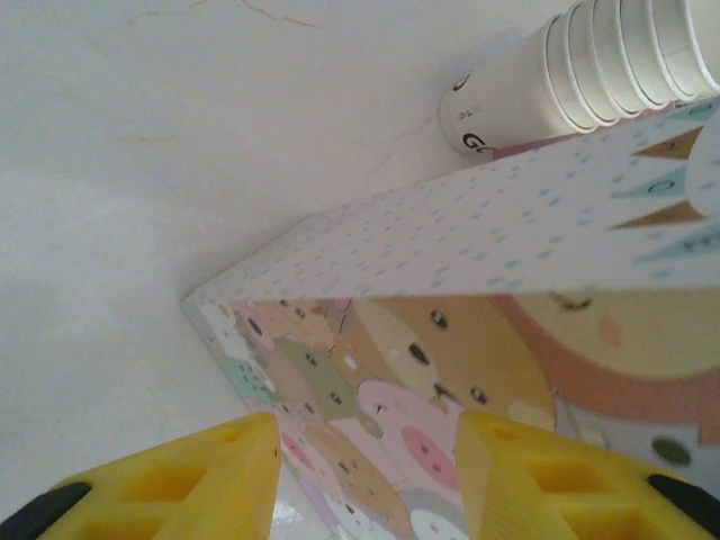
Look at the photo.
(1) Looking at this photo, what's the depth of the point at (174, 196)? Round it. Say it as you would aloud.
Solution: twenty-five centimetres
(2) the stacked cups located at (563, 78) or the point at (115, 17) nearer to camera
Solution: the point at (115, 17)
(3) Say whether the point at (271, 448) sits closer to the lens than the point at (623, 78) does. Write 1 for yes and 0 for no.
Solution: 1
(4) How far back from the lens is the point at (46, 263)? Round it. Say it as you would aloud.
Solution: twenty-one centimetres
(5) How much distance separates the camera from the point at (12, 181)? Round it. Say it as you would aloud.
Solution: twenty centimetres
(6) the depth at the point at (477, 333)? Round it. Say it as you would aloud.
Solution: nine centimetres
